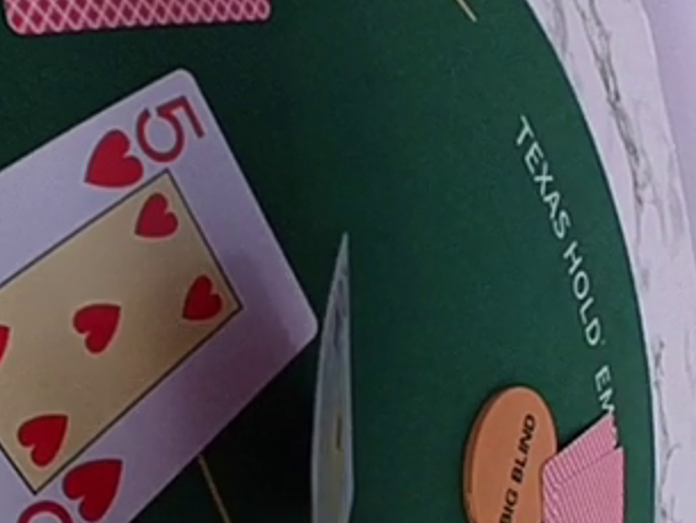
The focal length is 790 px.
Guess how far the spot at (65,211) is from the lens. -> ~127 mm
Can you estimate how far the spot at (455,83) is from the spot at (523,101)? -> ~40 mm
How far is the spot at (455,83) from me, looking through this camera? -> ~220 mm
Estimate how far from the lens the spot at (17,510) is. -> ~115 mm
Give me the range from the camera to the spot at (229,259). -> ~154 mm
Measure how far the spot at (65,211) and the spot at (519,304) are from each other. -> ~148 mm
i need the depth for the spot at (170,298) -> ~142 mm
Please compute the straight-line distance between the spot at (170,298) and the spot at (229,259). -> ~16 mm
